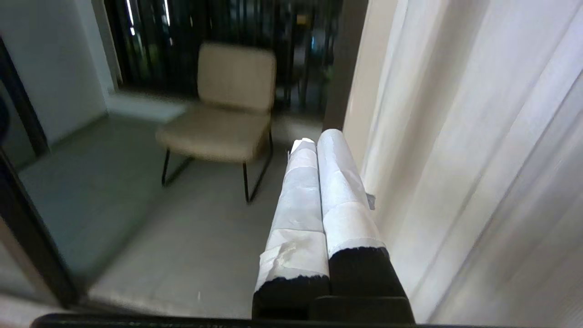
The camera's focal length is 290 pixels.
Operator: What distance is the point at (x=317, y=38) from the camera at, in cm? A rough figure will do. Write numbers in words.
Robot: One hundred ninety centimetres
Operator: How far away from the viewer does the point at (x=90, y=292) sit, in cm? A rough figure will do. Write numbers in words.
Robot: One hundred twenty-five centimetres
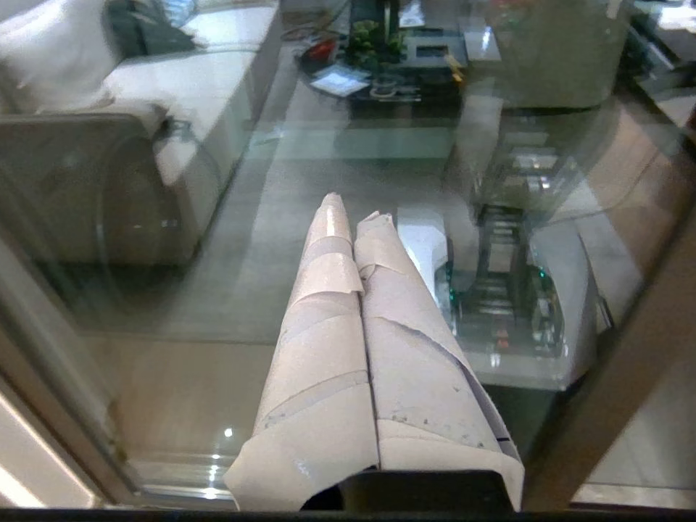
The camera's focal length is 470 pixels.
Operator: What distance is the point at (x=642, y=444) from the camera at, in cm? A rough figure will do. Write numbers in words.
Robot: One hundred twenty-one centimetres
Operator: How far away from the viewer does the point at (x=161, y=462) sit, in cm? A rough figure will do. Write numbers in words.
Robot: One hundred five centimetres
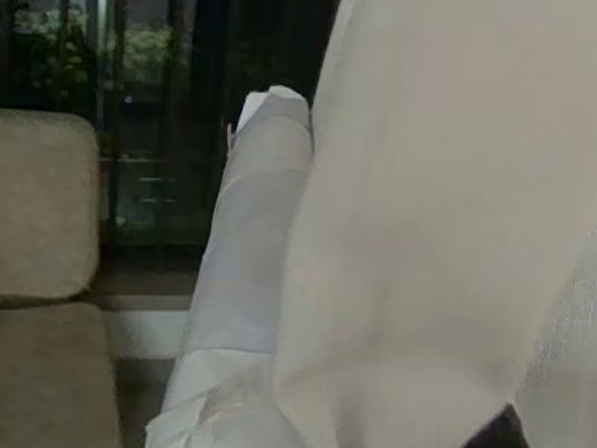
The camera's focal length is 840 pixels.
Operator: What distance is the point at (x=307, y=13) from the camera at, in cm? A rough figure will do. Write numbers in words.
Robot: One hundred seventy-nine centimetres
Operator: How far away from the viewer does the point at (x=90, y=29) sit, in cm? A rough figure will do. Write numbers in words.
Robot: One hundred seventy-two centimetres
